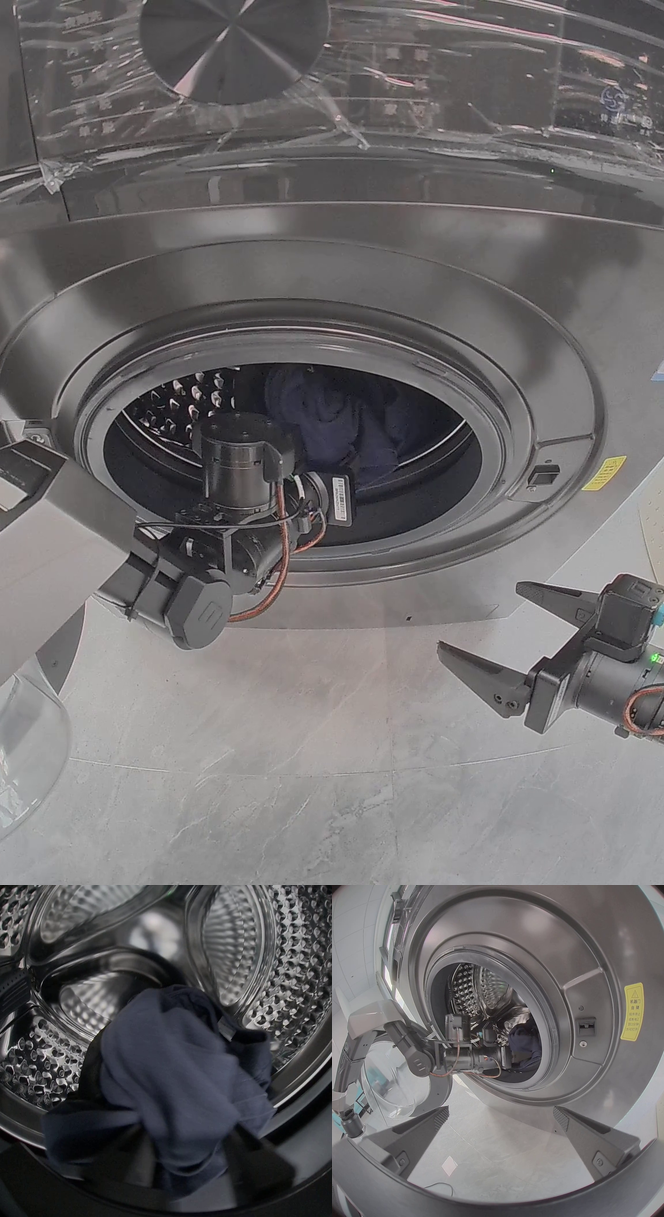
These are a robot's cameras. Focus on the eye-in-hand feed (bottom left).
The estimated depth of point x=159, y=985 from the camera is 19 cm.
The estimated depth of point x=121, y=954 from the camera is 15 cm.
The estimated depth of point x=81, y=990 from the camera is 18 cm.
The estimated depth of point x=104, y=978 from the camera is 17 cm.
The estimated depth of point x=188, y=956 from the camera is 16 cm.
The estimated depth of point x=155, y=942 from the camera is 14 cm.
